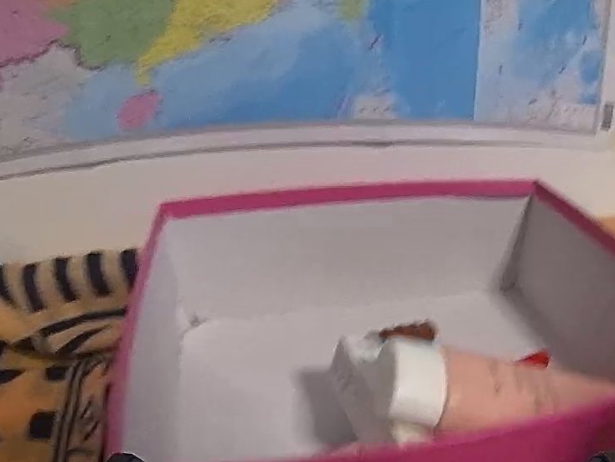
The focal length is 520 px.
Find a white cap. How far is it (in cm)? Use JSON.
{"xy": [409, 389], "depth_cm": 21.3}
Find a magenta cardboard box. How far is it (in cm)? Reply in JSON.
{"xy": [250, 287], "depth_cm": 38.3}
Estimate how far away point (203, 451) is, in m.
0.286
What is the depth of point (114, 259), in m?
0.372
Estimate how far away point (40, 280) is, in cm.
34.9
